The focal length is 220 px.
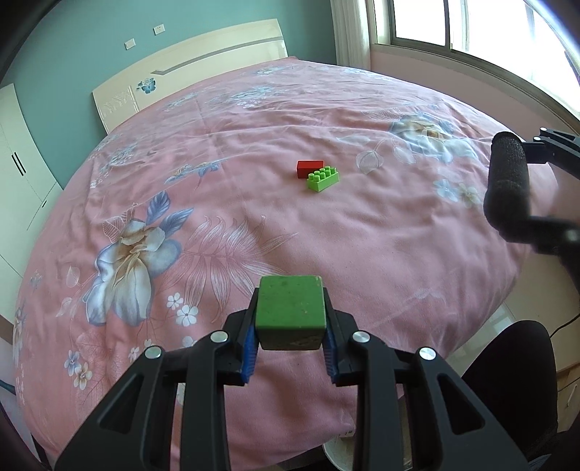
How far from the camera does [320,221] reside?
10.02 inches

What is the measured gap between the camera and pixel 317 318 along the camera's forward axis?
88mm

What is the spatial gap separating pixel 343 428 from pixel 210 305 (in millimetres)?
182

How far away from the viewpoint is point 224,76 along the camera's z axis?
1332 mm

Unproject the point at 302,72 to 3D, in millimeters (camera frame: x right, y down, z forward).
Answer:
(51, -898, 936)

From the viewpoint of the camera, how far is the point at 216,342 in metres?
0.07

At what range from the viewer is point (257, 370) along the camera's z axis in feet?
0.53

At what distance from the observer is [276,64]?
1329 mm

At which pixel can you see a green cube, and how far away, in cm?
(290, 311), 9.1 cm

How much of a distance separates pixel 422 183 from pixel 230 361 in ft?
1.03

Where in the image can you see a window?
(471, 32)

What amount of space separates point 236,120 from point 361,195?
17.61 inches

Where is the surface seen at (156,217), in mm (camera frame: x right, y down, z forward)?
(-218, -37, 308)

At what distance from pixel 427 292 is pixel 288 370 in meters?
0.14

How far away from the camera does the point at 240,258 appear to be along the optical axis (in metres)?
0.24

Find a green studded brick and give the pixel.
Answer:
(322,178)

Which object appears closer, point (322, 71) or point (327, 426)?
point (327, 426)

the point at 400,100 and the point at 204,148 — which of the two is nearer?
the point at 204,148

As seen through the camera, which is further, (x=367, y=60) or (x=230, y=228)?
(x=367, y=60)

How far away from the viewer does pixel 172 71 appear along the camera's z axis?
1.24 metres
